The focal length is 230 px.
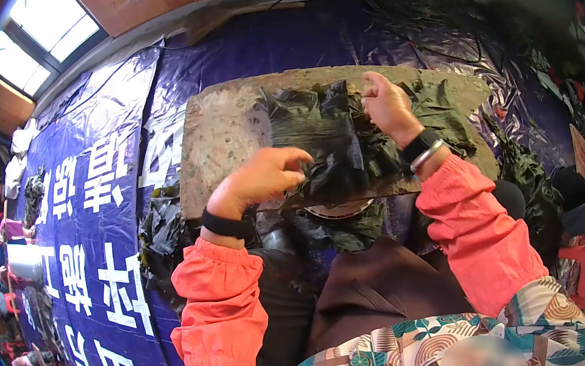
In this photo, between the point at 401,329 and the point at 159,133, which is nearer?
the point at 401,329

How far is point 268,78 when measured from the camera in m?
0.467

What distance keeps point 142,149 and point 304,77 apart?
0.898 meters

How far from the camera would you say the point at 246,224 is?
1.004 meters

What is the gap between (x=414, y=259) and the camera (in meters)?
0.381

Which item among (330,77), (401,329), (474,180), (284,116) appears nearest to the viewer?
(401,329)

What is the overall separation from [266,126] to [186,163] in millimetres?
178

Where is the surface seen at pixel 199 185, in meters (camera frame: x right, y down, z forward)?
(-0.182, 0.004, 0.426)

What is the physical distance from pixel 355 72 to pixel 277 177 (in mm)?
328

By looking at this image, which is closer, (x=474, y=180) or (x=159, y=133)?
(x=474, y=180)

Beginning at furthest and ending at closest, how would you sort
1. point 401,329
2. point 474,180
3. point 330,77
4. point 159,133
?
point 159,133 → point 330,77 → point 474,180 → point 401,329

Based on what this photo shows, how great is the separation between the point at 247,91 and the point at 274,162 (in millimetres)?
245

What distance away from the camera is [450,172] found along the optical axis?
0.831ft

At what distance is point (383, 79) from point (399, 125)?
0.090 meters

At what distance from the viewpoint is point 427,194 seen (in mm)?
288

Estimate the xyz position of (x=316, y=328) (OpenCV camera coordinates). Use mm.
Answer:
(34, 227, 308)

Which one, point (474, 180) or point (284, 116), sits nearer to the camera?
point (474, 180)

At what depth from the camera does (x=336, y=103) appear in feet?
1.386

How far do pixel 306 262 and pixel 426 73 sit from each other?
2.209 feet

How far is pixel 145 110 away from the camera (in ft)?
3.229

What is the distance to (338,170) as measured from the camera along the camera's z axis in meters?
0.392

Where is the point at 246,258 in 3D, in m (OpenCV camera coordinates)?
(-0.062, 0.098, 0.288)

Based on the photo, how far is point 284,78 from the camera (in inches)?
18.23
